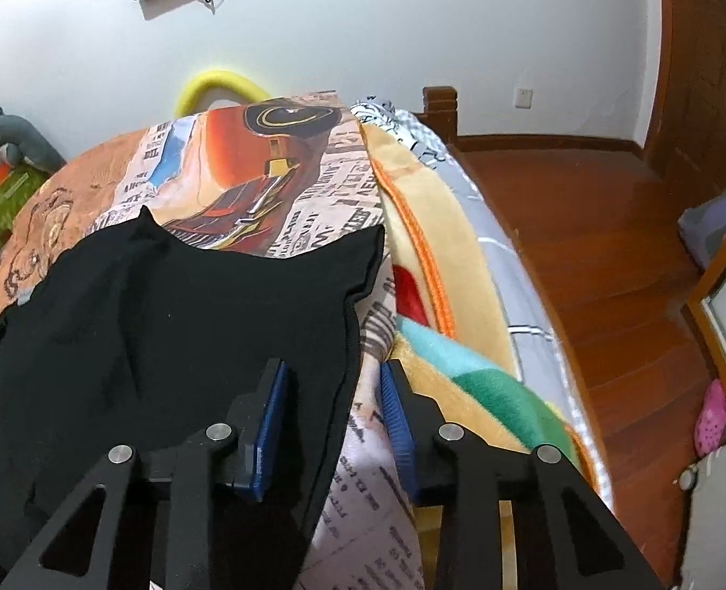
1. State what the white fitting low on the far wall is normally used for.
Plugging in electrical devices
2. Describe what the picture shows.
A black piece of fabric lies on a bed with colourful, newspaper-patterned and yellow covers, with two dark grippers in front and a reddish-brown wooden floor to the right.
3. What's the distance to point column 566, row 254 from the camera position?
Estimated at 92.3 cm.
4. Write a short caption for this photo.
Two black grippers with blue pads reach over a black cloth on a bed.
